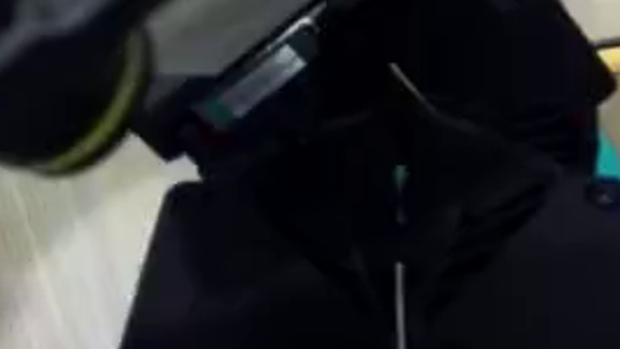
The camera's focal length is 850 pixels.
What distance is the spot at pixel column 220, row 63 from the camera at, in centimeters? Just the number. 19.5
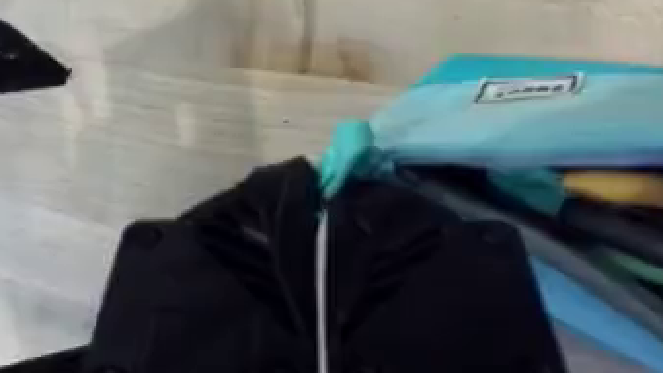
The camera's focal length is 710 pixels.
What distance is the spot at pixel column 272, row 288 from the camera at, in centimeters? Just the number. 13.5
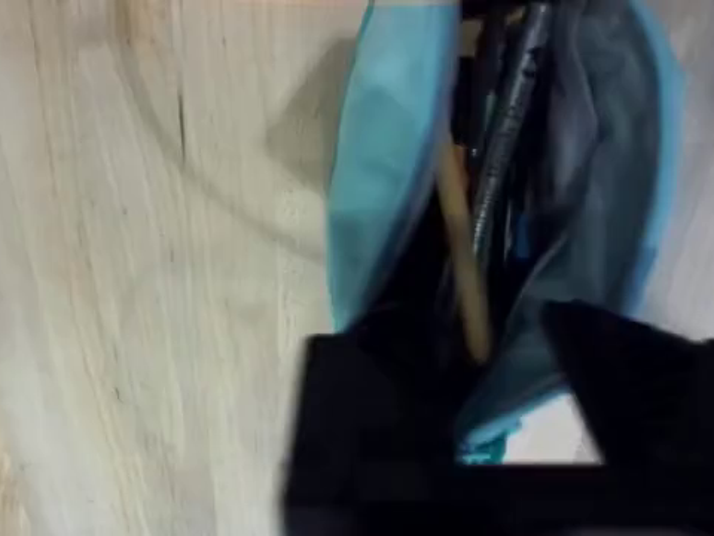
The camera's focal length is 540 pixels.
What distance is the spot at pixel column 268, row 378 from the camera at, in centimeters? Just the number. 32.3
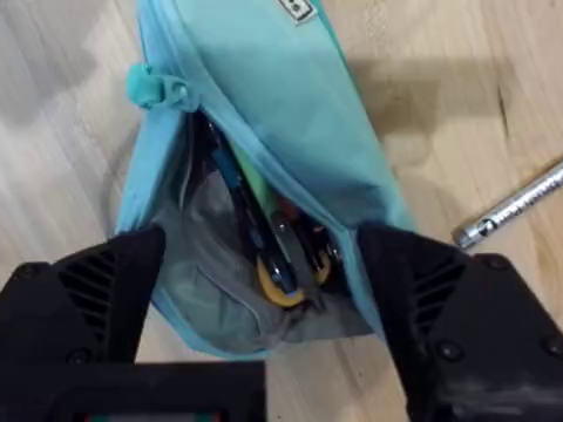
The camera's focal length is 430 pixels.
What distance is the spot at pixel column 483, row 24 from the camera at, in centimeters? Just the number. 23.1
